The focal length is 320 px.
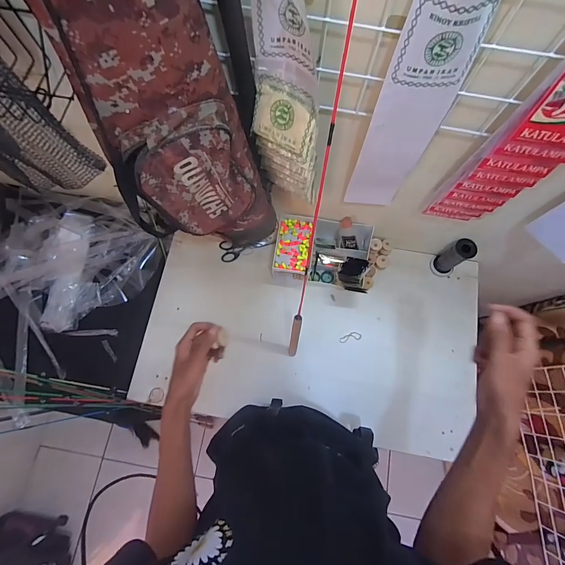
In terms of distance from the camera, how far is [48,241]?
2.691ft

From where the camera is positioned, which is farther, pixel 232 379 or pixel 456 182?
pixel 232 379

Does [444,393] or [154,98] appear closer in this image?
[154,98]

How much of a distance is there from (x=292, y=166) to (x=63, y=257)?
667 millimetres

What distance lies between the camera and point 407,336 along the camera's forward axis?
805mm

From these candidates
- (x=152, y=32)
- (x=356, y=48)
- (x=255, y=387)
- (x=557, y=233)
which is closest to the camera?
(x=152, y=32)

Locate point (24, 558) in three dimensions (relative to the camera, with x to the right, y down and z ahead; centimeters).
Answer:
(-88.7, 94.6, 109.5)

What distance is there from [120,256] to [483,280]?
95.7 cm

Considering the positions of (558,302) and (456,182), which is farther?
(558,302)

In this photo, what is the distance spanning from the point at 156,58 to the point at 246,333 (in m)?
0.60

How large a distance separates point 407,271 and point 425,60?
1.845 feet

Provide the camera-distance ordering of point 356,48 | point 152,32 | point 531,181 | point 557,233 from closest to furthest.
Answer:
point 152,32 < point 356,48 < point 531,181 < point 557,233

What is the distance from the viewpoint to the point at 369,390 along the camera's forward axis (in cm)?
75.8

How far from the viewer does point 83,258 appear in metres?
0.83

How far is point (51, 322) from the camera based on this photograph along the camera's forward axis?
2.436ft

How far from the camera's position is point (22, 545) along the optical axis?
3.622ft

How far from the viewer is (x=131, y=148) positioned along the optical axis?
395 mm

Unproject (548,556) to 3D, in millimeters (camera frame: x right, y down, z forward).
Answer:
(720, 741, 863)

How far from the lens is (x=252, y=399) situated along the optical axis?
76.3cm

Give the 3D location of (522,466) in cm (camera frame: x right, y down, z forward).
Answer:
(72.6, 55.6, 96.4)

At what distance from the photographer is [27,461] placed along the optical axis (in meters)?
1.29

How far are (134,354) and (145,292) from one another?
0.16m

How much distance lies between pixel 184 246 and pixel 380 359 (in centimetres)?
57.9
